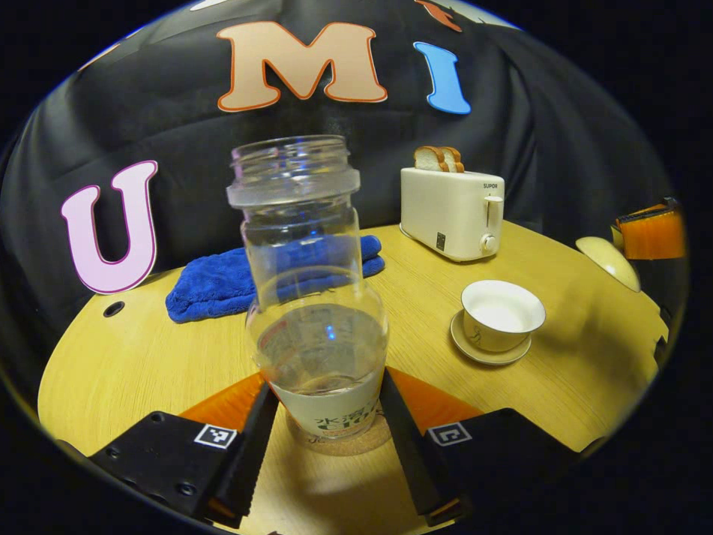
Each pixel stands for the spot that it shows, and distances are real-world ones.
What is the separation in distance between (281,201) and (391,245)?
15.65 inches

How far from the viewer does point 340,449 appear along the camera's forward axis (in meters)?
0.117

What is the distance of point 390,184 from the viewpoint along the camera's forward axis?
1.666 ft

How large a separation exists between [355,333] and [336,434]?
8.6 centimetres

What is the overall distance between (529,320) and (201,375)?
31.3cm

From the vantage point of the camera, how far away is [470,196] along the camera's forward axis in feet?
1.010

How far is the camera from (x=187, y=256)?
40.9 centimetres

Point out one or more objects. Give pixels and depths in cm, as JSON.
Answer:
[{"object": "white teacup", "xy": [502, 314], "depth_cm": 20.1}, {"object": "round cork coaster", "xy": [340, 445], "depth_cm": 12.0}]

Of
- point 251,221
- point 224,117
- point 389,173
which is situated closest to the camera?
point 251,221

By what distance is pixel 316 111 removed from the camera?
36.1cm

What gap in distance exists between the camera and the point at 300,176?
0.195 feet

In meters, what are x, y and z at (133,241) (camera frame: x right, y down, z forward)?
(-0.419, -0.061, 0.304)

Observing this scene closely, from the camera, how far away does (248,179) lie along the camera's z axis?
5.9 cm

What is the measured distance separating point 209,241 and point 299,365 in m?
0.443

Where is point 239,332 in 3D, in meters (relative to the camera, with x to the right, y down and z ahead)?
(-0.131, 0.084, 0.240)

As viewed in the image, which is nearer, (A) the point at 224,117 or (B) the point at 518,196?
(A) the point at 224,117

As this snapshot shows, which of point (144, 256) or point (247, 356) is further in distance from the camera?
point (144, 256)

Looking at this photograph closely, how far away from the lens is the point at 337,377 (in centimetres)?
8.7
